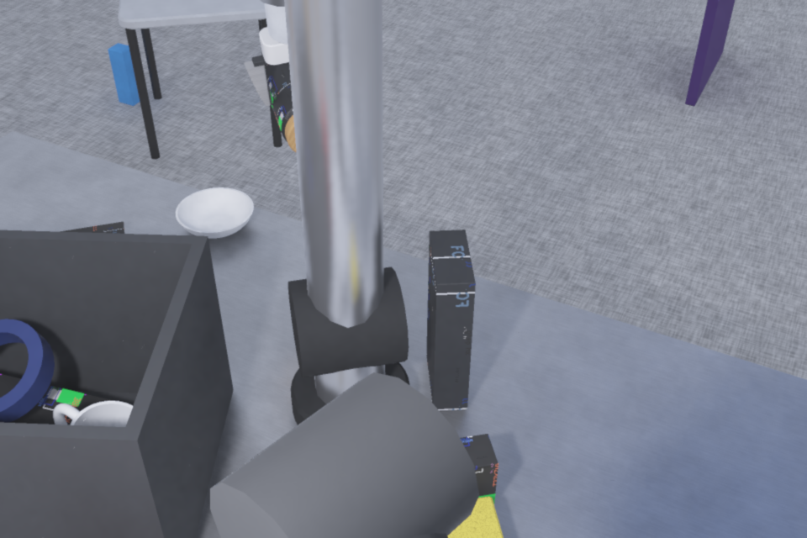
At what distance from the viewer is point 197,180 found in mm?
2800

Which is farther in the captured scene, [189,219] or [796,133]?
[796,133]

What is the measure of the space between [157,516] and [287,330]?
0.384 meters

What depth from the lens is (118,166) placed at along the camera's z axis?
4.648ft

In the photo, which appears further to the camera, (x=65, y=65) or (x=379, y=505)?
(x=65, y=65)

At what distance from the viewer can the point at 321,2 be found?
68.6cm

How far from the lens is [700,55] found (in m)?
3.031

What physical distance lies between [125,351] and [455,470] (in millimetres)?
715

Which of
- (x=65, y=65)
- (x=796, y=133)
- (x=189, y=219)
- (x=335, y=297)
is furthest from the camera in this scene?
(x=65, y=65)

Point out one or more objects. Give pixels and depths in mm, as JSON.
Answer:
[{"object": "box", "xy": [450, 319], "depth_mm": 947}]

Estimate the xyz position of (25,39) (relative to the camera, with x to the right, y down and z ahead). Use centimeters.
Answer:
(-143.3, -86.9, 353.2)

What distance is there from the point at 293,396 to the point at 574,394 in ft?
1.036

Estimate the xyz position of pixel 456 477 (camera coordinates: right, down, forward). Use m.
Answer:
(0.021, 0.083, 0.371)

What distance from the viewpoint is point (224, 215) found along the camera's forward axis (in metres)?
1.311

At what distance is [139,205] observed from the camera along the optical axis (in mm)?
1337

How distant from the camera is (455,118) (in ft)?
10.121

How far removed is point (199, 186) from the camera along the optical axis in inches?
109.29
